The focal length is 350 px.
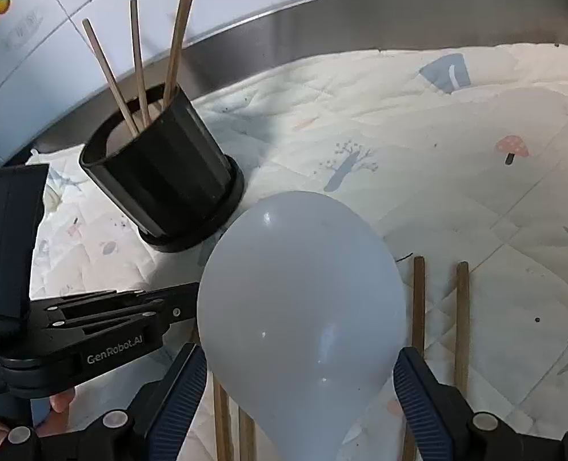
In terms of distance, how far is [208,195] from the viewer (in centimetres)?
28.1

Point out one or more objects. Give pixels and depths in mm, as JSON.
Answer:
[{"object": "white ladle", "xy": [302, 296], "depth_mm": 118}]

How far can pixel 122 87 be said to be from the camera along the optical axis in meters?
0.358

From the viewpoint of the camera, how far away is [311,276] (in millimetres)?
120

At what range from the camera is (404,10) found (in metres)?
0.269

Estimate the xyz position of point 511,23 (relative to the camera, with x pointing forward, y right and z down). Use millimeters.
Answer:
(249, 222, -212)

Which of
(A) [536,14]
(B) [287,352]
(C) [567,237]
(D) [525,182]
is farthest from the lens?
(A) [536,14]

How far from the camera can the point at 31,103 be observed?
1.307ft

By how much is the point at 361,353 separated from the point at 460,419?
0.046 metres

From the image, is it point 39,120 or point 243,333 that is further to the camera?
point 39,120

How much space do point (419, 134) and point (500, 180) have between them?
81mm

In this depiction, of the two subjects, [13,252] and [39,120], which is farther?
[39,120]

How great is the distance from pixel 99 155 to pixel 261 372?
0.826 feet

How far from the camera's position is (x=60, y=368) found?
116mm

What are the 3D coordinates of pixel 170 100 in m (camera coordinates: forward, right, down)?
(0.235, -0.083, -0.096)

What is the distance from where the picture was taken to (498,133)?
0.235 meters

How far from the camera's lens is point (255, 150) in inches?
13.48

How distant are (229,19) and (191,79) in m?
0.078
